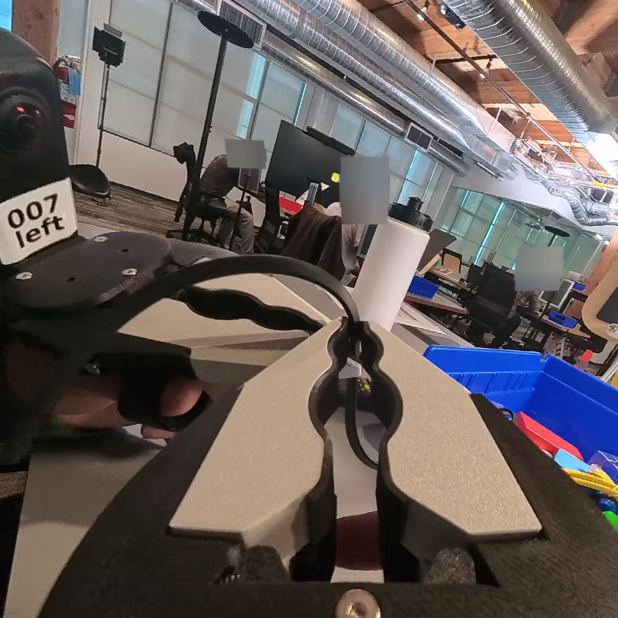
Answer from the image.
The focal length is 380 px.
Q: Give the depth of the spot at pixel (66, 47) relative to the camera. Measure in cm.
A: 503
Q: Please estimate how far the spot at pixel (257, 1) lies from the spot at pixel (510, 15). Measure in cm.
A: 318
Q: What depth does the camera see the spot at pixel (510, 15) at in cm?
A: 276
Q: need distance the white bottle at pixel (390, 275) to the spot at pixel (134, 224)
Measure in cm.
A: 456
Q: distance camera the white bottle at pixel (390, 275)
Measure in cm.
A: 50
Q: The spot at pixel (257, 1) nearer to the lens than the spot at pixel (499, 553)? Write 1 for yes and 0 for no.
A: 0
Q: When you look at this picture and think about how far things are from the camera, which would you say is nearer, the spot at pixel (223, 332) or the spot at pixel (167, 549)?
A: spot at pixel (167, 549)
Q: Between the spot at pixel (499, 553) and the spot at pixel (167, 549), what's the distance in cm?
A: 5
